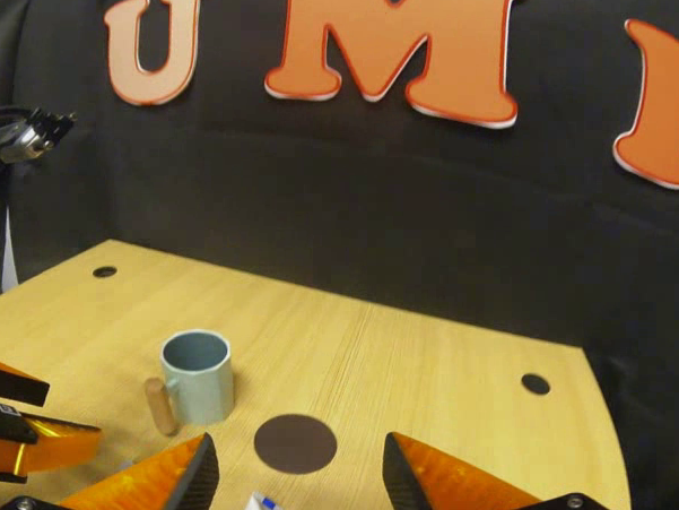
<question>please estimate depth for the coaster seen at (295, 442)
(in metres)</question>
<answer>0.328 metres</answer>
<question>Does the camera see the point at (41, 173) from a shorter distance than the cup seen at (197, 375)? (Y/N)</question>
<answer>N</answer>
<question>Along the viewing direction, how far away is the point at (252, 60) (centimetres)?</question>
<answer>44.9 centimetres</answer>
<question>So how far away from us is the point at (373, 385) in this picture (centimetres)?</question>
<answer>43.1 centimetres</answer>
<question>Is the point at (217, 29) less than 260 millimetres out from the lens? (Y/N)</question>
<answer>N</answer>
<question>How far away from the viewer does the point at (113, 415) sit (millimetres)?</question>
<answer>309 millimetres</answer>
